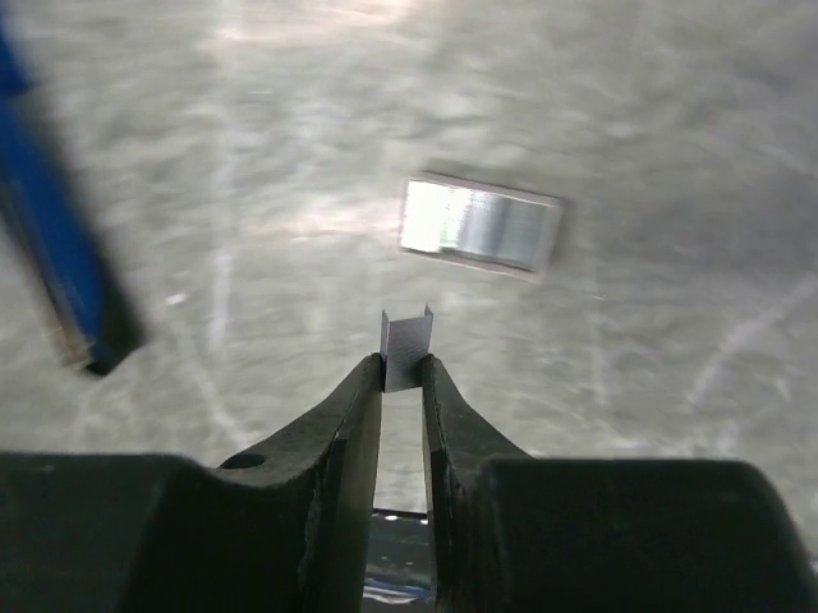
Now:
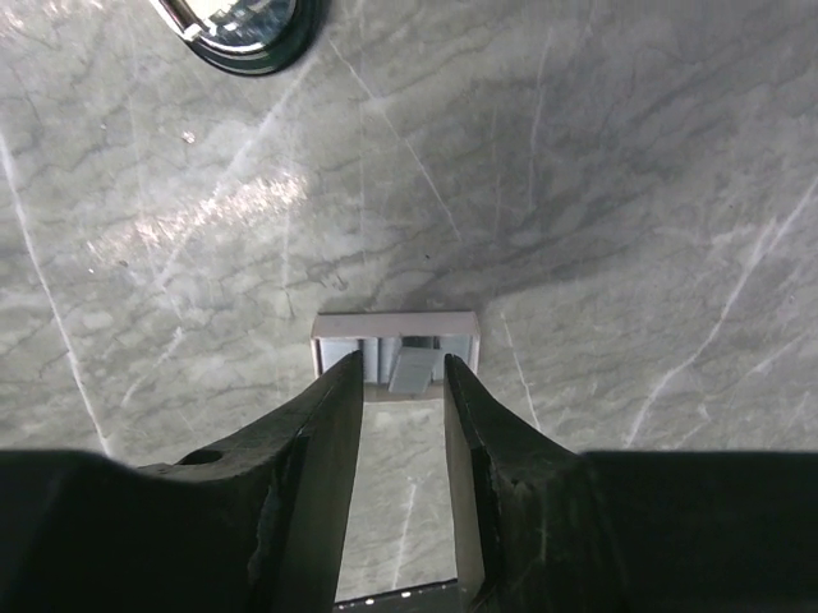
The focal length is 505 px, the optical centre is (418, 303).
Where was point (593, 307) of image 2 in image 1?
[676, 222]
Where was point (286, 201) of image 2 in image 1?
[418, 54]
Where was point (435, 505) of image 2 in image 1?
hidden
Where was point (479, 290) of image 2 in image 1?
[566, 178]
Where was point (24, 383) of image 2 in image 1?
[181, 188]
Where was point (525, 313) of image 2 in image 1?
[606, 214]
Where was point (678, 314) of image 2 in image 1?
[767, 253]
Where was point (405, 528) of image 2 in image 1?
hidden
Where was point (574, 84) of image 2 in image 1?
out of view
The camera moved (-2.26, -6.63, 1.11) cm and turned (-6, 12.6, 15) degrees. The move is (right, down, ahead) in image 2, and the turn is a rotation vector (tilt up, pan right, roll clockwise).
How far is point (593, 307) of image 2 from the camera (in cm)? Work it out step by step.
Same point in image 1: (676, 222)
Lens distortion: small
With the camera's turn undone = (676, 222) rotated by (6, -12.6, -15) degrees = (520, 128)
Parallax in y = 128 - 307 = -179 px
Pixels from centre = 128 - 303 = -175 px
Depth = (focal length · move down - pixels from centre · move ahead) / parallax = (505 · (-6.63) - (-175) · 1.11) / (-179) = (-3348.15 - (-194.25)) / (-179) = -3153.9 / (-179) = 17.6 cm
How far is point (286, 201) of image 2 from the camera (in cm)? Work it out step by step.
Same point in image 1: (418, 54)
Lens distortion: small
With the camera's turn undone = (418, 54) rotated by (6, -12.6, -15) degrees = (223, -2)
Parallax in y = -2 - 201 = -203 px
Pixels from centre = -2 - 303 = -305 px
Depth = (focal length · move down - pixels from centre · move ahead) / parallax = (505 · (-6.63) - (-305) · 1.11) / (-203) = (-3348.15 - (-338.55)) / (-203) = -3009.6 / (-203) = 14.8 cm
